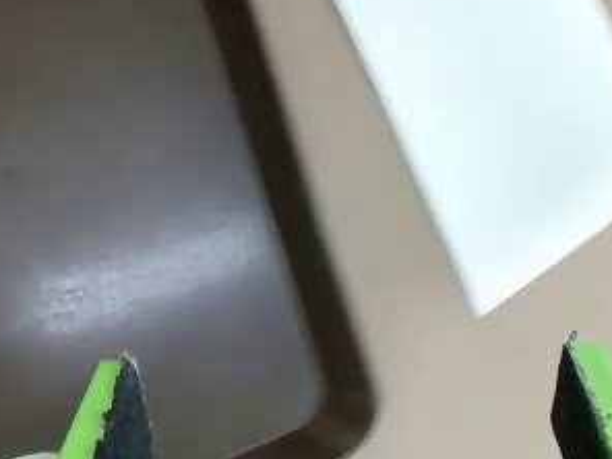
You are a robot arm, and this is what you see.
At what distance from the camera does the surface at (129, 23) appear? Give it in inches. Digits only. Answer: 14.9
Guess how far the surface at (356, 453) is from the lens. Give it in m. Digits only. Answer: 0.409
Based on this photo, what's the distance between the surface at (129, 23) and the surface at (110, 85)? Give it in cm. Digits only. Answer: 3.6
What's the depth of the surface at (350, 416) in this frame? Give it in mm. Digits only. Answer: 388
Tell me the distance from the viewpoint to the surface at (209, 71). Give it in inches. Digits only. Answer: 15.5
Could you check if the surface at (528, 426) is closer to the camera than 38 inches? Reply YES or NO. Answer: YES
